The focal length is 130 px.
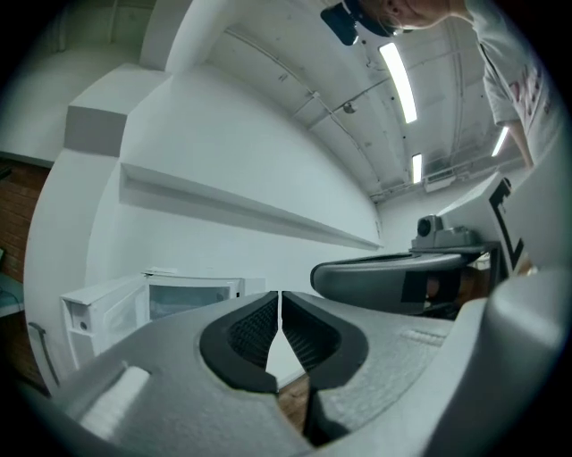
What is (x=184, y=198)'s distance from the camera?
27.76 inches

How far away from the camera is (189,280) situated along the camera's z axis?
14.71 inches

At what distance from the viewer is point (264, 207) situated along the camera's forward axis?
986 mm

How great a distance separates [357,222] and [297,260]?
159.0cm

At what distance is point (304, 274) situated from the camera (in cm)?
125.4

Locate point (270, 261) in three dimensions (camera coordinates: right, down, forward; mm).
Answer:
(-105, 271, 1030)

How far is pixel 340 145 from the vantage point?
2.197 metres

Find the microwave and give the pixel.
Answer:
(192, 299)

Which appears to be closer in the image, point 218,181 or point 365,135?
point 218,181

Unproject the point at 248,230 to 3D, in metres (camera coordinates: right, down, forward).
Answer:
(-0.255, 0.031, 0.967)

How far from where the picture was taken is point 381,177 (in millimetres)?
3182

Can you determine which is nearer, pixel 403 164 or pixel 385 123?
pixel 385 123

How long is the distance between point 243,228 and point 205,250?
12.15 inches

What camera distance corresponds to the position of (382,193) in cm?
366.7

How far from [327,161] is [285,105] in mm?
1062

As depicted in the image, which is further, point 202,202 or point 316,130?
point 316,130

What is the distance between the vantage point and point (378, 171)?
301.2cm

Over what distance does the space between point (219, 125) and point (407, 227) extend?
514.9 centimetres
